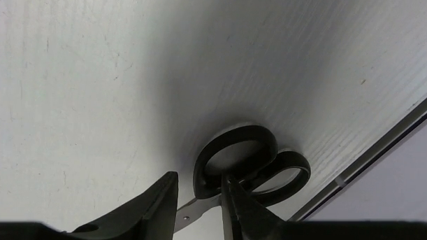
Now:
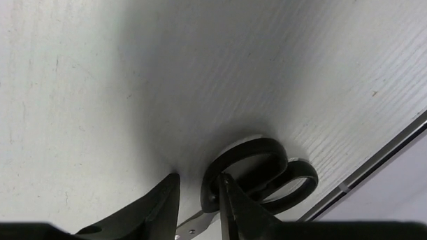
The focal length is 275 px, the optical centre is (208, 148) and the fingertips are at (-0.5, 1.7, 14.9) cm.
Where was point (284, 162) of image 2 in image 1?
[274, 151]
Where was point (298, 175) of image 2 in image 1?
[289, 165]
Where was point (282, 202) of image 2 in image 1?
[277, 194]
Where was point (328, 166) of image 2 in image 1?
[321, 158]
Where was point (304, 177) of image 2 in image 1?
[296, 168]
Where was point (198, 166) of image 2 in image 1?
[189, 151]
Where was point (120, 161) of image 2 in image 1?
[113, 142]
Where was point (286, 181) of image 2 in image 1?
[277, 171]
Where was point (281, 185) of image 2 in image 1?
[273, 174]
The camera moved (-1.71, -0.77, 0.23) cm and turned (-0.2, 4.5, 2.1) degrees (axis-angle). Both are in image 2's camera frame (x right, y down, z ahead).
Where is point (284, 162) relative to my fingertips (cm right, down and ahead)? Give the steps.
Same point in image 1: (274, 151)
Lens distortion: small
With the camera's turn undone = (274, 151) rotated by (0.2, -4.5, -2.1) degrees = (252, 148)
Disparity in x = 252 − 284 = -32 px
Pixels from centre = 252 − 208 = 44 px
Depth = (focal length × move right − pixels from centre × move ahead) / disparity = (275 × (-1.71) − 44 × 0.23) / (-32) = (-470.25 − 10.12) / (-32) = -480.37 / (-32) = 15.0 cm
Right of the camera = (x − centre x) × depth / focal length = (284 − 208) × 15.0 / 275 = 4.1 cm
Down from the camera = (y − centre y) × depth / focal length = (162 − 148) × 15.0 / 275 = 0.8 cm
Offset = (right, down, depth) − fingertips = (4.1, 0.8, 15.0) − (-0.5, 1.7, 14.9) = (4.6, -0.9, 0.1) cm
Between the fingers? maybe
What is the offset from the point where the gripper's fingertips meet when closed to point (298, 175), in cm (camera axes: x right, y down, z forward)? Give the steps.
Same point in image 1: (289, 165)
Lens distortion: small
With the camera's turn undone = (289, 165) rotated by (0.2, -4.5, -2.1) degrees = (267, 161)
Disparity in x = 267 − 298 = -31 px
Pixels from centre = 267 − 208 = 59 px
Depth = (focal length × move right − pixels from centre × move ahead) / disparity = (275 × (-1.71) − 59 × 0.23) / (-31) = (-470.25 − 13.57) / (-31) = -483.82 / (-31) = 15.6 cm
Right of the camera = (x − centre x) × depth / focal length = (298 − 208) × 15.6 / 275 = 5.1 cm
Down from the camera = (y − centre y) × depth / focal length = (175 − 148) × 15.6 / 275 = 1.5 cm
Offset = (right, down, depth) − fingertips = (5.1, 1.5, 15.6) − (-0.5, 1.7, 14.9) = (5.6, -0.2, 0.7) cm
Between the fingers? no
